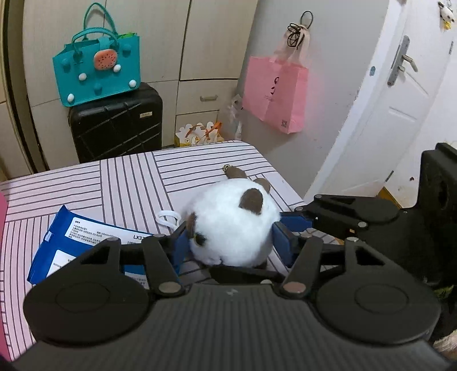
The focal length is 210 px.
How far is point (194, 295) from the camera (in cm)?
5.4
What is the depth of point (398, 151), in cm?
101.1
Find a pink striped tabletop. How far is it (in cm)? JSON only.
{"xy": [114, 183], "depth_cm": 21.1}
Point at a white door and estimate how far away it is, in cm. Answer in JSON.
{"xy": [400, 100], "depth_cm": 65.9}
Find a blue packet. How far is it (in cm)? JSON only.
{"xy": [74, 237], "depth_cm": 13.9}
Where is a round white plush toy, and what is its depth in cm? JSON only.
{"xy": [231, 223], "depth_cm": 13.2}
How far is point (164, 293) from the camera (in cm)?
5.5
